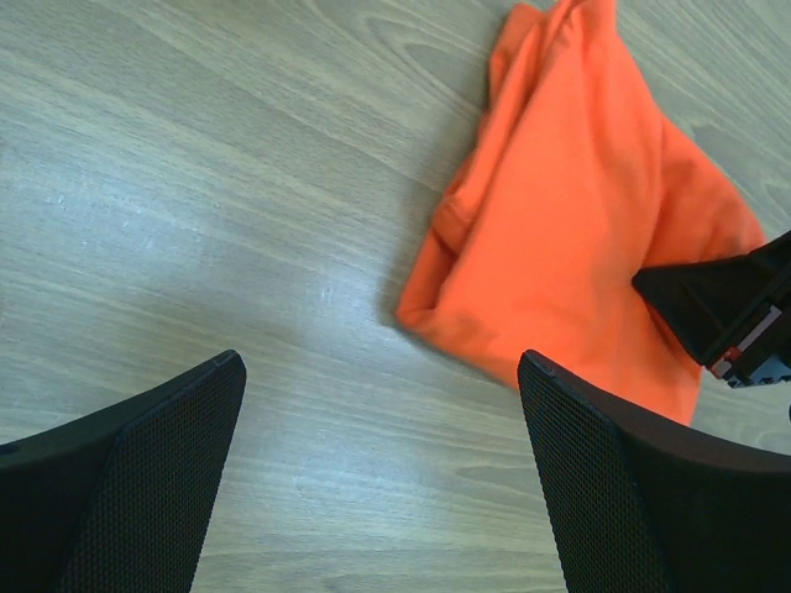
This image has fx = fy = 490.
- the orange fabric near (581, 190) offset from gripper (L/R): Right by 0.115 metres.
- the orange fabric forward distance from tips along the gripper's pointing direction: 0.152 metres.
